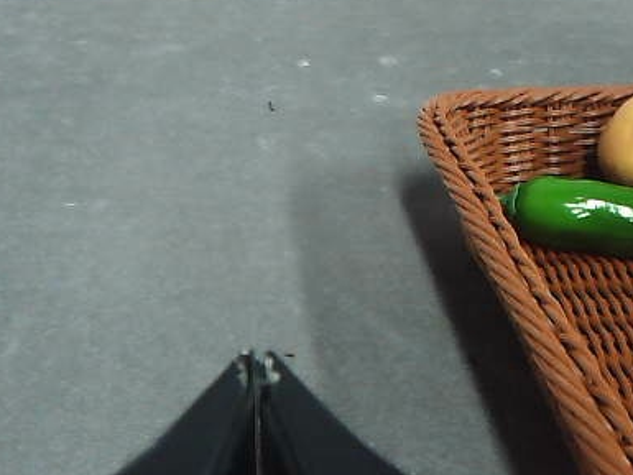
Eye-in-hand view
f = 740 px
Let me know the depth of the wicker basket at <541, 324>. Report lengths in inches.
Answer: around 9.1 inches
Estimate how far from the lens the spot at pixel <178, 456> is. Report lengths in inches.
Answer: around 3.6 inches
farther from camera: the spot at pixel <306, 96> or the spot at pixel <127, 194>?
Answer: the spot at pixel <306, 96>
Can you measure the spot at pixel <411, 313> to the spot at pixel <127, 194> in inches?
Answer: around 6.9 inches
